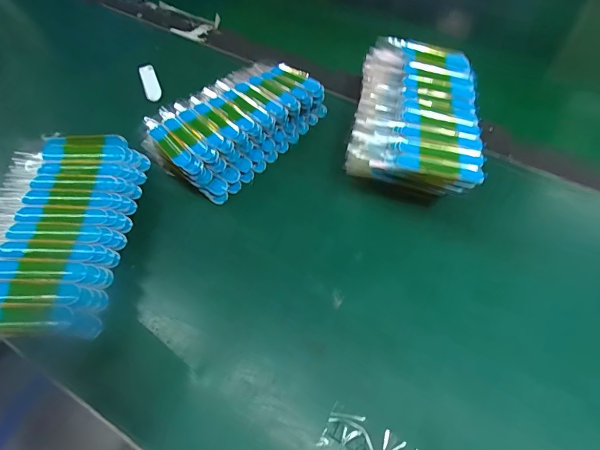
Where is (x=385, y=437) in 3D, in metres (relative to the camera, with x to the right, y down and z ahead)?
(0.050, 0.124, 0.236)

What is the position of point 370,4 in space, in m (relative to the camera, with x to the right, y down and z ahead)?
(0.197, -0.618, 1.139)

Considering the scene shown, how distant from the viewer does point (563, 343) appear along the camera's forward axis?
0.283 meters

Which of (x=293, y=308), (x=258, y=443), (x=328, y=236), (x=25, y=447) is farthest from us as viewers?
(x=25, y=447)

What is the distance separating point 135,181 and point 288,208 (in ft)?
0.412

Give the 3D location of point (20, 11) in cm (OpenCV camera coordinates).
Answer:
(-47.9, -36.8, 69.9)

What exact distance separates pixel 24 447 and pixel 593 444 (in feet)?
3.253

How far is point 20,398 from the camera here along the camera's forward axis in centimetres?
81.6

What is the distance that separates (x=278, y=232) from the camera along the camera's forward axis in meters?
0.339

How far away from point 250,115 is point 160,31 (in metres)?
0.227

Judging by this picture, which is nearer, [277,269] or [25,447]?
[277,269]

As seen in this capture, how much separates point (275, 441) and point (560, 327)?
21.4 centimetres

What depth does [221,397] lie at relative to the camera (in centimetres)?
25.4

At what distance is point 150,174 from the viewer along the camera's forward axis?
0.338m

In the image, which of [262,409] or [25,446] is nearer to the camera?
[262,409]

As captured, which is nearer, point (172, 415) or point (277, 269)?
point (172, 415)

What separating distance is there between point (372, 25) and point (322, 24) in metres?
0.172

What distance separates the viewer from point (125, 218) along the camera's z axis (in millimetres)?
301

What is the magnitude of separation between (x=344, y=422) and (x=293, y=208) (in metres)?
0.175

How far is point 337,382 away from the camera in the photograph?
25.7 centimetres

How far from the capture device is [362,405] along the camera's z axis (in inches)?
9.78

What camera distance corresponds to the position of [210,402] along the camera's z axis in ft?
0.826

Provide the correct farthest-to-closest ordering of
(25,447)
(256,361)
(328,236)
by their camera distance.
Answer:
(25,447) > (328,236) > (256,361)
